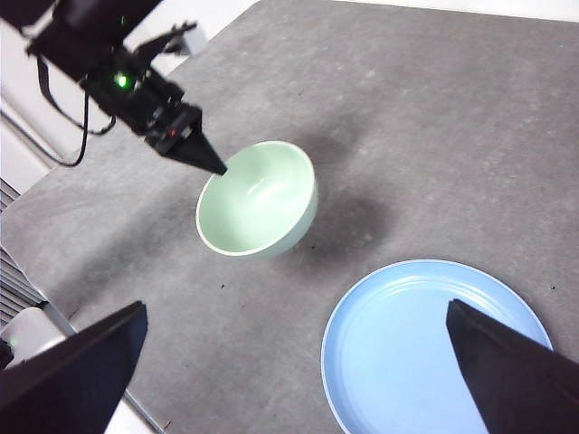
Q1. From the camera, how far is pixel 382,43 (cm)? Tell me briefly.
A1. The depth at pixel 382,43 is 72.7 cm.

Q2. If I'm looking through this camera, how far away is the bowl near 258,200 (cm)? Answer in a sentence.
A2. From the lens, the bowl near 258,200 is about 48.6 cm away.

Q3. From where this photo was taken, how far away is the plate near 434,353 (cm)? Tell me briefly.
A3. The depth at the plate near 434,353 is 38.9 cm.

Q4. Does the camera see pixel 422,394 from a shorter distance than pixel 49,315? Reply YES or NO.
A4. YES.

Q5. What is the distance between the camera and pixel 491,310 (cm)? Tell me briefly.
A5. Measured from the camera, pixel 491,310 is 39.2 cm away.

